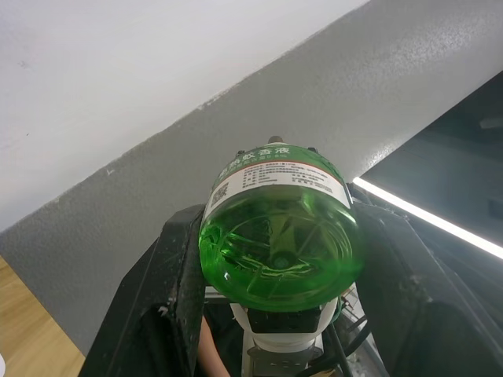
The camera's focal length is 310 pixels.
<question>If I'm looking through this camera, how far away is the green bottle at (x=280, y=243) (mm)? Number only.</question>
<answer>75</answer>
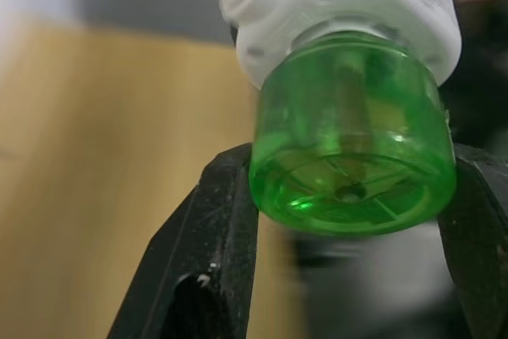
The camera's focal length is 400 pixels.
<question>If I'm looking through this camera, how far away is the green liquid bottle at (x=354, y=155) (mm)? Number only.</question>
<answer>68</answer>
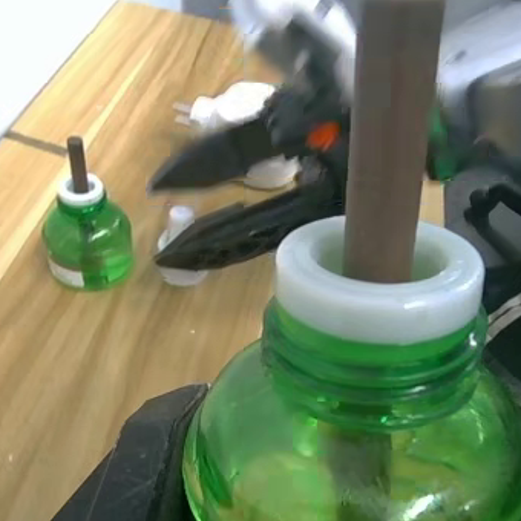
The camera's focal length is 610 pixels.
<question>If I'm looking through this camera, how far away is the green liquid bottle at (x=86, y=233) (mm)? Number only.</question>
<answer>297</answer>
